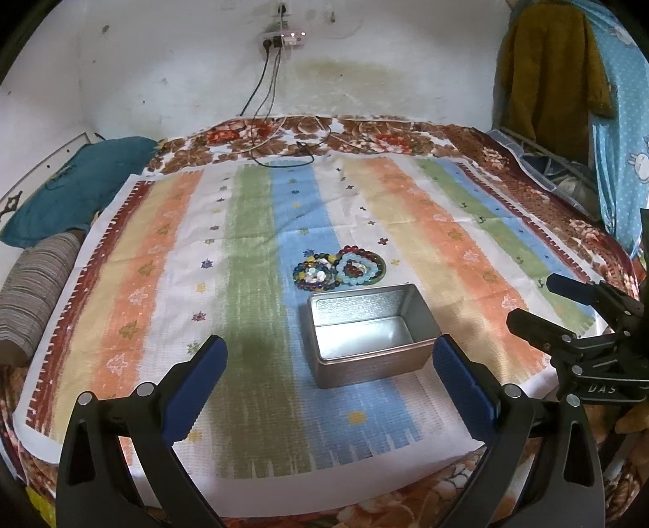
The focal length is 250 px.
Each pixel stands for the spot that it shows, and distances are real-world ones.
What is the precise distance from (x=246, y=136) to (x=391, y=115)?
2.190 feet

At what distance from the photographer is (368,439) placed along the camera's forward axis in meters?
0.218

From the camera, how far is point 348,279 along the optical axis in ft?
1.340

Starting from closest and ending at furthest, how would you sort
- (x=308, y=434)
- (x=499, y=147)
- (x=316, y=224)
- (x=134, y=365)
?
(x=308, y=434) < (x=134, y=365) < (x=316, y=224) < (x=499, y=147)

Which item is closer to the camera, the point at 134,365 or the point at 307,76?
the point at 134,365

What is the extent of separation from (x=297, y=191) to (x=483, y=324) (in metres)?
0.507

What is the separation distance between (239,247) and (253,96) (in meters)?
0.788

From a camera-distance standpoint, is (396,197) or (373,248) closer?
(373,248)

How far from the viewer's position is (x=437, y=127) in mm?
1021

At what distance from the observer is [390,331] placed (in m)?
0.333

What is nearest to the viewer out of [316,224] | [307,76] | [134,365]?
[134,365]

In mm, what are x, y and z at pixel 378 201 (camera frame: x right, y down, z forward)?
(130, -154, 594)

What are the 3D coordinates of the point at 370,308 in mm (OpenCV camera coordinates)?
(61, 59, 329)

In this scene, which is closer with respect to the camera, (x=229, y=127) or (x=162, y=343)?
(x=162, y=343)

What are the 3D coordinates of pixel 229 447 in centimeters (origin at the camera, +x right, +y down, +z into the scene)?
(-10.3, 19.5, 20.4)

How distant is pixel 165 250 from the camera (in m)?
0.438

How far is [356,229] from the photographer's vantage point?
50.5cm

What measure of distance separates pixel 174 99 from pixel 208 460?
3.913 feet

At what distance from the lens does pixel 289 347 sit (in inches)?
12.20

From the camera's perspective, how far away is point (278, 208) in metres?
0.558

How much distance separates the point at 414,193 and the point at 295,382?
579 millimetres

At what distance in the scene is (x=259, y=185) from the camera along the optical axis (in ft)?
2.079

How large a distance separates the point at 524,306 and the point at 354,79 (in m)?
1.047
